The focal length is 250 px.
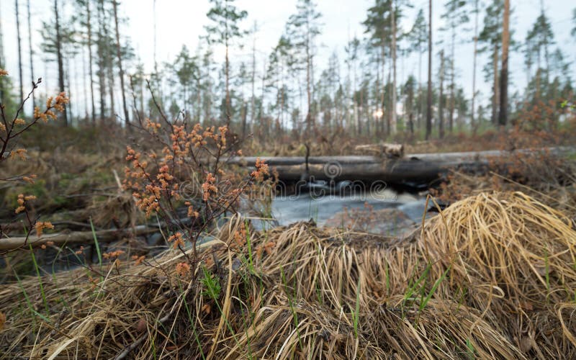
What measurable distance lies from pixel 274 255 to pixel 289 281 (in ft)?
0.81

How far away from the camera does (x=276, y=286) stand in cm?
141

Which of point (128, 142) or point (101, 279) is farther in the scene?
point (128, 142)

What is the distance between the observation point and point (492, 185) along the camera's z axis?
13.7 ft

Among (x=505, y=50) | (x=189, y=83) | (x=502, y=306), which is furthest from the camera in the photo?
(x=189, y=83)

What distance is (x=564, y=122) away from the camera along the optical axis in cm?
852

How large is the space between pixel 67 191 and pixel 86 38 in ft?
91.2

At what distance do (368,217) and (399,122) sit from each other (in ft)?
130

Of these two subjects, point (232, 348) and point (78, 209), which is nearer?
point (232, 348)

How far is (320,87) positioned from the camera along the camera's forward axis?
147 ft

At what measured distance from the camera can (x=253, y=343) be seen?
1.07 m

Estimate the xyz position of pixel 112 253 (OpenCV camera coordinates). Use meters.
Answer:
(-0.92, 0.39, 1.33)

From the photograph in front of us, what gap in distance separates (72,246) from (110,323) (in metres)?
1.96

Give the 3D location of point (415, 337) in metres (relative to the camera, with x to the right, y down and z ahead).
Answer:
(0.55, 0.68, 1.10)

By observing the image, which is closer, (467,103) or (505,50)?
(505,50)

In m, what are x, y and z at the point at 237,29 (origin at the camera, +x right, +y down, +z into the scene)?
(-4.30, -12.78, 21.50)

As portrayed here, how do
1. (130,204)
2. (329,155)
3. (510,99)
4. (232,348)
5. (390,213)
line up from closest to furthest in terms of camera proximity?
1. (232,348)
2. (130,204)
3. (390,213)
4. (329,155)
5. (510,99)

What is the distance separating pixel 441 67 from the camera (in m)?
33.8

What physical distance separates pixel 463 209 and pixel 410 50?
33.0 metres

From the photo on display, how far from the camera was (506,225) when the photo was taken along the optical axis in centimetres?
182

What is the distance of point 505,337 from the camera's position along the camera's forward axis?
1.21 meters

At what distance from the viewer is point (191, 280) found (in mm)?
1261

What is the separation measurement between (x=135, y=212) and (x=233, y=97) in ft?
125
